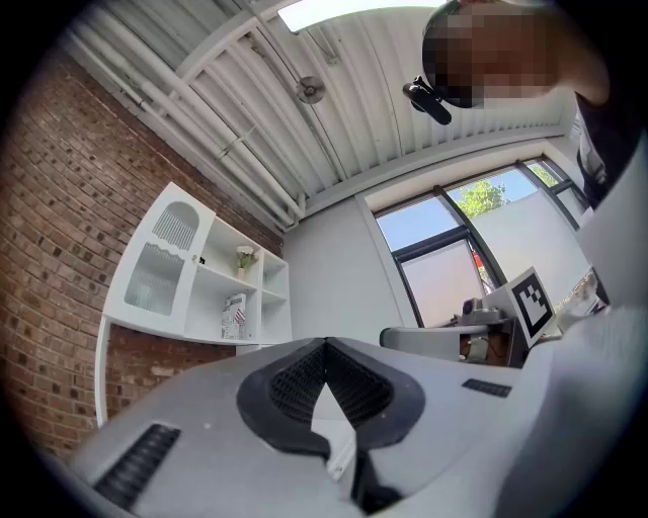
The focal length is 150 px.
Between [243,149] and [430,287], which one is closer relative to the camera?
[243,149]

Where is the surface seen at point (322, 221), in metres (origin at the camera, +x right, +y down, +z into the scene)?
(-0.033, -0.483, 1.934)

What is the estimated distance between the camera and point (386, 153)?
163.3 centimetres

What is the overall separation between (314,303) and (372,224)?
1009 millimetres

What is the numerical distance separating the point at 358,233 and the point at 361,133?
1.164 m

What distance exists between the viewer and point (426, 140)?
1.456 metres

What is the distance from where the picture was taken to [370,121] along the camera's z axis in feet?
4.173

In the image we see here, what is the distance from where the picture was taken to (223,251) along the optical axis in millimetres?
1034

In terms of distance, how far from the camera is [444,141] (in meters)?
1.437

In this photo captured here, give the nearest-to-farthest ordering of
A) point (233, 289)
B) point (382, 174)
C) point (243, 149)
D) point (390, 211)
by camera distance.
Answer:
1. point (233, 289)
2. point (243, 149)
3. point (382, 174)
4. point (390, 211)

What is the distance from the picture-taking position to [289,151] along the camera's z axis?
4.841ft

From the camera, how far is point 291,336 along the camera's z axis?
3.423 ft

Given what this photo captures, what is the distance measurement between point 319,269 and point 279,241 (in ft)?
2.566

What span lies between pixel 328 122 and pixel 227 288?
1784mm

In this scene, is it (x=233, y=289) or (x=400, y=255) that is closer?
(x=233, y=289)

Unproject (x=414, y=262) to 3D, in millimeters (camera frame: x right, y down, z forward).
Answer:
(961, 45, 1504)

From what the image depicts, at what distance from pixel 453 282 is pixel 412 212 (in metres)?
0.999

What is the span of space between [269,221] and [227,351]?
59.06 inches

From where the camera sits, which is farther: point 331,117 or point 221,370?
point 331,117

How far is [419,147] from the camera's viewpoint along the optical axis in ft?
5.048

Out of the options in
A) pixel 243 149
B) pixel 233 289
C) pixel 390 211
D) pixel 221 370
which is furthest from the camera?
pixel 390 211

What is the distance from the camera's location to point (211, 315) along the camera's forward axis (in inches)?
30.11

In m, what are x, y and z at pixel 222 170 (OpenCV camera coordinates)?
(-0.970, -0.832, 1.165)
